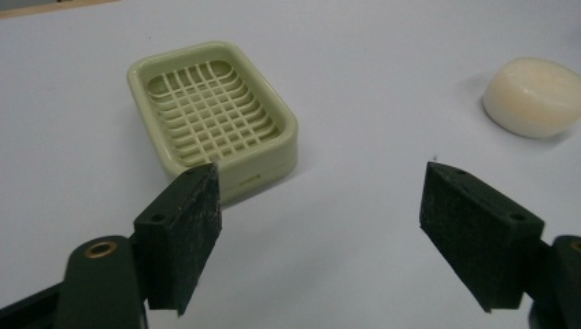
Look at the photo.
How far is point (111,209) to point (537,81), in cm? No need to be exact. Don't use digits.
Thirty-one centimetres.
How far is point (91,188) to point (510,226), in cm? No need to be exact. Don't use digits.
Twenty-one centimetres.
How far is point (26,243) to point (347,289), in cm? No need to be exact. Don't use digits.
Eighteen centimetres.
